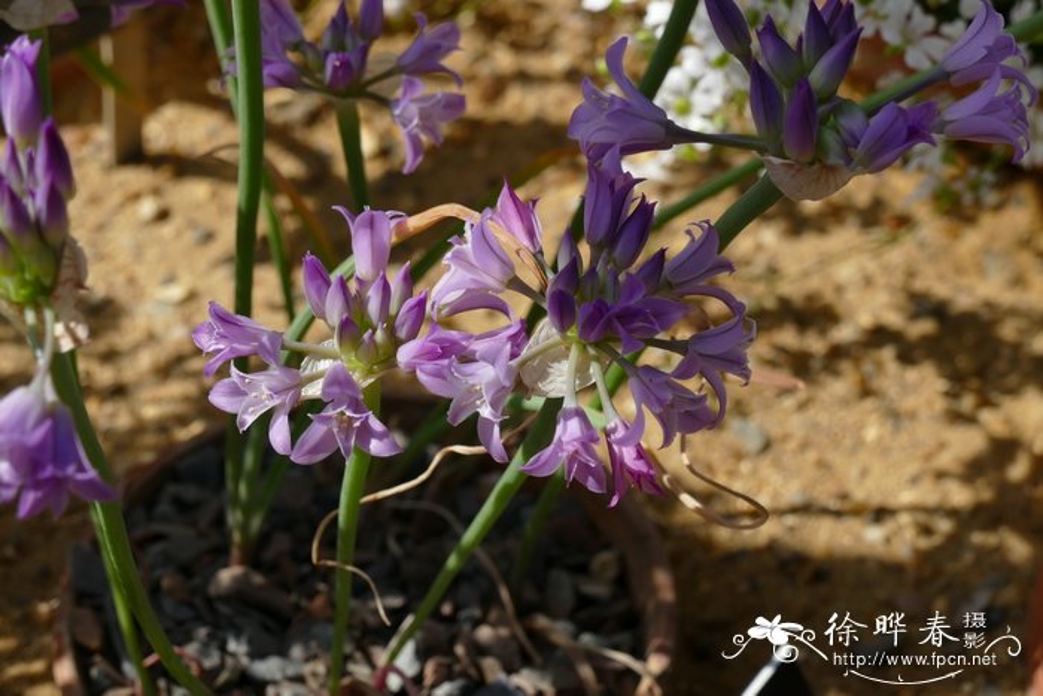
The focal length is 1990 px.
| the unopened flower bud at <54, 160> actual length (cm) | 1.4 |
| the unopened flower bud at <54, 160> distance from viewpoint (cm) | 35.3 |
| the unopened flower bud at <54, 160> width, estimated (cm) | 0.6 |
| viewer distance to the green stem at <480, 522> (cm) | 45.7 |
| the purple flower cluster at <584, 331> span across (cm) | 6.2 |
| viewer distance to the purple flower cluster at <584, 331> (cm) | 37.6 |
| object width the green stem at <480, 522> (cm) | 0.4 |
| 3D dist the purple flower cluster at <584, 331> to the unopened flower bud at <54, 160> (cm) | 10.2 |
